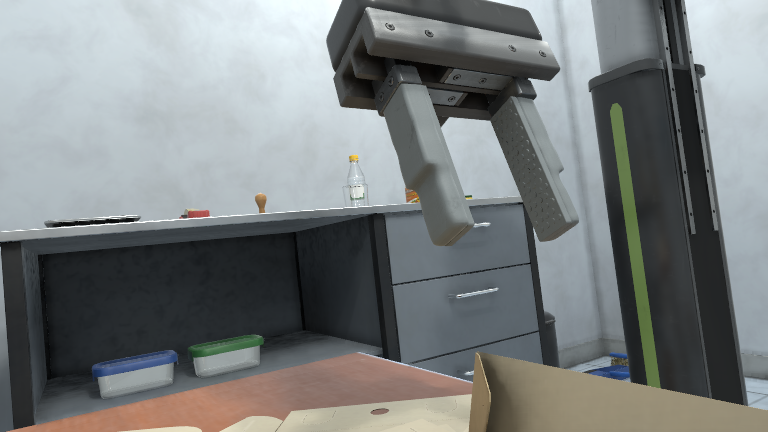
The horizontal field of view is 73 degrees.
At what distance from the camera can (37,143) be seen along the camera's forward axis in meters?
1.588

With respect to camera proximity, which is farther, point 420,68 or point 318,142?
point 318,142

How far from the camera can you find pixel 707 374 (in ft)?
2.375

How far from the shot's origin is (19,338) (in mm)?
923

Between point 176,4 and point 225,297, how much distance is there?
1.041m

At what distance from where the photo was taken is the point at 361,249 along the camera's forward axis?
138.7 cm

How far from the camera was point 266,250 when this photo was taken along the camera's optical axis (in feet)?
5.748

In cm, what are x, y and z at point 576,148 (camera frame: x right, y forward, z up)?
(103.2, 280.4, 36.2)

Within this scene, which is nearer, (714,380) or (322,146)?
(714,380)

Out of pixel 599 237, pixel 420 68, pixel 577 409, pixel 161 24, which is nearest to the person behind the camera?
pixel 577 409

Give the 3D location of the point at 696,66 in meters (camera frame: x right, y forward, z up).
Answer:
(0.472, 0.790, 0.226)

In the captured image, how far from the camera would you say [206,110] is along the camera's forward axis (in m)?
1.850

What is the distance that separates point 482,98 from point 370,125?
1910 mm

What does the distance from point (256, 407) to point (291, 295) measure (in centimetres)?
144.7

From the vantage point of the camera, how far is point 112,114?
66.87 inches

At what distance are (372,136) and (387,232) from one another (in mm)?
940

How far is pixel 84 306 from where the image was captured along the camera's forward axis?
147.5 cm

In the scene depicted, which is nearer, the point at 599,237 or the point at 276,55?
the point at 276,55

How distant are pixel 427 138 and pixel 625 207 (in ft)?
2.101

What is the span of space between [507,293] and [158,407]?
1226mm

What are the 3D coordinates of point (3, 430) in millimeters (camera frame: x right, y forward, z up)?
(-1074, 1476, -605)

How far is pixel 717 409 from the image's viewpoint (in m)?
0.157

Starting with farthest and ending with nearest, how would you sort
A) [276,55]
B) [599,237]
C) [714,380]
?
[599,237] → [276,55] → [714,380]
